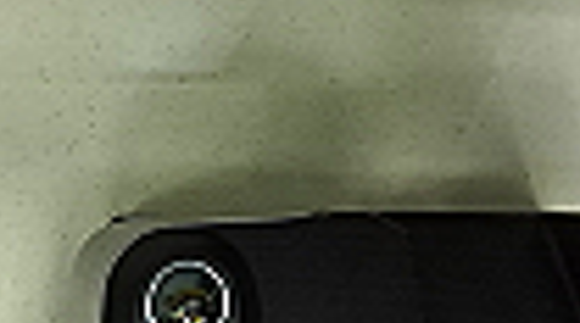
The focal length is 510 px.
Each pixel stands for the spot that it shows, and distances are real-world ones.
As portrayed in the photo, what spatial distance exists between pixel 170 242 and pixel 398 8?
2.077ft

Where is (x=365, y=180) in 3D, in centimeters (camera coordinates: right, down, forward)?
(10.6, 2.7, 72.9)

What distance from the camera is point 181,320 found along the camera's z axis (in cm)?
31.1

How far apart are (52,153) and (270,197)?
277 mm

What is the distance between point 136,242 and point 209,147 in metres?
0.34

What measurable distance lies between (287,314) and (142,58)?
0.44 meters

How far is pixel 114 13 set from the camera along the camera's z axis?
2.182ft

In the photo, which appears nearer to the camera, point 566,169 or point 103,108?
point 103,108

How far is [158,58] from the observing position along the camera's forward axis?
2.198 feet

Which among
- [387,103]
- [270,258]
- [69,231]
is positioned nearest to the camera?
[270,258]

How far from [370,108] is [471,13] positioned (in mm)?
285

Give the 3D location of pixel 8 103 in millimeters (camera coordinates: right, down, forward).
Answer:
(-343, -71, 597)

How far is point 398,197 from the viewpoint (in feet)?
2.43

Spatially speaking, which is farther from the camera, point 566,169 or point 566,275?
point 566,169

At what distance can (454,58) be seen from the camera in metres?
0.84

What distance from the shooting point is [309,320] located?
359mm

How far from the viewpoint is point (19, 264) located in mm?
561

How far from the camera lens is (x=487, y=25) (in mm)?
889

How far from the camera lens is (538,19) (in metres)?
0.93

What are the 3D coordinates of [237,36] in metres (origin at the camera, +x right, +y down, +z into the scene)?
(-0.076, -0.181, 0.717)

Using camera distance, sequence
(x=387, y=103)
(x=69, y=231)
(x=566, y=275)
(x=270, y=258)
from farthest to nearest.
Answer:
(x=387, y=103) → (x=69, y=231) → (x=566, y=275) → (x=270, y=258)

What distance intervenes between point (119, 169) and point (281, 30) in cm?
31.2

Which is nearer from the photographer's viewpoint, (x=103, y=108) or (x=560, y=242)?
(x=560, y=242)
